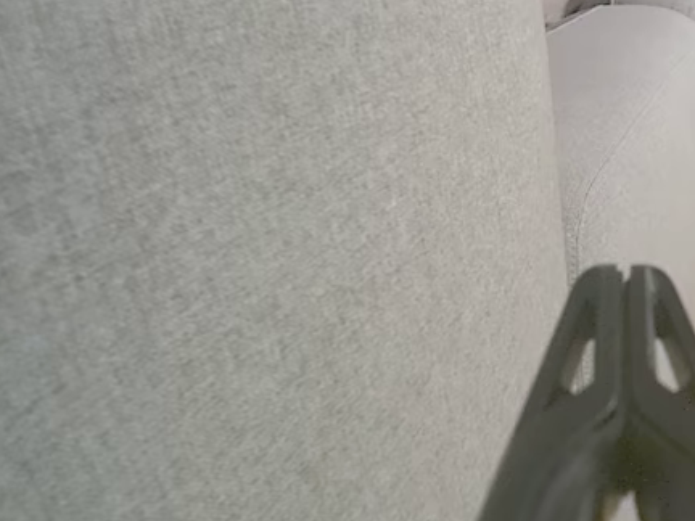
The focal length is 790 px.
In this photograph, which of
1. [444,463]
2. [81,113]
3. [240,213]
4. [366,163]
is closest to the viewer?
[81,113]

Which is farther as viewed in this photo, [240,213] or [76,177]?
[240,213]

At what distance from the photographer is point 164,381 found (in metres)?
0.159

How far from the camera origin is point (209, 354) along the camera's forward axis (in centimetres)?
16.8

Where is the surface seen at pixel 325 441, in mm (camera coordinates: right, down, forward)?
(-4, 43, 201)

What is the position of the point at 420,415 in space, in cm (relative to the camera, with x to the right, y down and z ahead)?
(2.1, 4.6, 24.0)

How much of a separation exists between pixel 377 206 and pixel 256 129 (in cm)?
4.9

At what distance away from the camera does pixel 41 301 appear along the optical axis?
139 mm

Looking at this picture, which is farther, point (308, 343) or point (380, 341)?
point (380, 341)

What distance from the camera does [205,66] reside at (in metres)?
0.162

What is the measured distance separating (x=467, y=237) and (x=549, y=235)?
10.6 cm

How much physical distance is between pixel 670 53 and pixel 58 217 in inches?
46.12

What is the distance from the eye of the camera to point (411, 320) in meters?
0.232

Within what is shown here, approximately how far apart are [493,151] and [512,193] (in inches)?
1.08

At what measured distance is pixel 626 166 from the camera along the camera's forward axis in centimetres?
72.1

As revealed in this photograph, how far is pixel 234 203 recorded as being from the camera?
0.170 metres

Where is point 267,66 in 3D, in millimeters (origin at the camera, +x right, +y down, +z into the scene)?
(-15, -40, 176)

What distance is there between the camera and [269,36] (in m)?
0.175

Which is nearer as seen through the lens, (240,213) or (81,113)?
(81,113)

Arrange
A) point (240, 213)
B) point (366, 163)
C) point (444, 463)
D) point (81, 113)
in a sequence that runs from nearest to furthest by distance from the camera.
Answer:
point (81, 113), point (240, 213), point (366, 163), point (444, 463)

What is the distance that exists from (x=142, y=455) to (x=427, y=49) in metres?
0.137

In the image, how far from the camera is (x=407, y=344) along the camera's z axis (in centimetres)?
23.1

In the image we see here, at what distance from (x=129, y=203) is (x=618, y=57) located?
1014 mm
